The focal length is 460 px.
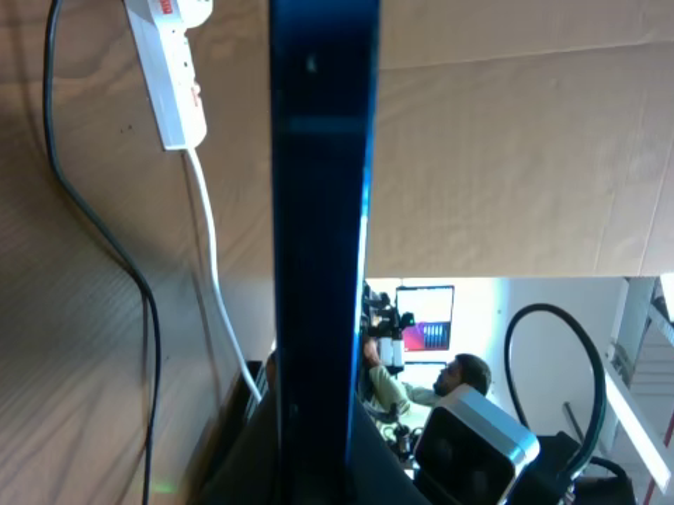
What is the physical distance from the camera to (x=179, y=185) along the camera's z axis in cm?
44.1

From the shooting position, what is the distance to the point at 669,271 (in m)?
0.871

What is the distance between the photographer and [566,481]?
9.61 inches

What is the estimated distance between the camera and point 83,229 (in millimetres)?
300

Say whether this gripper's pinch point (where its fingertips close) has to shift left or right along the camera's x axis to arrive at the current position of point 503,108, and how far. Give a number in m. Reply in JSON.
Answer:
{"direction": "right", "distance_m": 0.283}

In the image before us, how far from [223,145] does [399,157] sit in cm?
37.6

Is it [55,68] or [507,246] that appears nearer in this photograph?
[55,68]

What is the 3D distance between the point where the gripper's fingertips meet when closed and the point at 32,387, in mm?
234

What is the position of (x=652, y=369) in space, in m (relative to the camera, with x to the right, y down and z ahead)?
(2.573, 0.960, 3.824)

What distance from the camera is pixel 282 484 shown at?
0.228 feet

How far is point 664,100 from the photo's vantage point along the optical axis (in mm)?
737

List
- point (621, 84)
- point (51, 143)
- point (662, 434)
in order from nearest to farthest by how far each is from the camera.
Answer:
point (51, 143) < point (621, 84) < point (662, 434)

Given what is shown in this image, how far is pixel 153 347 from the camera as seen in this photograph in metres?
0.385

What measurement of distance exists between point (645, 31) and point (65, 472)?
2.928 feet

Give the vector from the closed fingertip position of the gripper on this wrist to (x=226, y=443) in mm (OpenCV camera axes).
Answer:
(-125, 192, 435)

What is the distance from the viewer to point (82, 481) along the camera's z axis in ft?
0.948

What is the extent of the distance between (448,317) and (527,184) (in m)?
2.305

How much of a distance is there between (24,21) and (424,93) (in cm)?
63.9

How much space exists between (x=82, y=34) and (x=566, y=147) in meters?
0.745

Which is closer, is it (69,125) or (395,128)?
(69,125)

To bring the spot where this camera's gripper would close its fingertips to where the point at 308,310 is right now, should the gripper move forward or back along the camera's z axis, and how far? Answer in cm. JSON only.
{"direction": "back", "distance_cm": 3.5}

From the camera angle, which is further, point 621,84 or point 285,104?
point 621,84

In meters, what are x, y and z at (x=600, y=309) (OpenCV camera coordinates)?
(2.176, 0.472, 3.866)

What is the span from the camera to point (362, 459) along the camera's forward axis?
65 mm

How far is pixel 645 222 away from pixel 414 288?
2103mm

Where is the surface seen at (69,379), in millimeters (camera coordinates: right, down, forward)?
(-171, 81, 281)

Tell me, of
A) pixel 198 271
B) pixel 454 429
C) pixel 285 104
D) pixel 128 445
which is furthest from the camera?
pixel 198 271
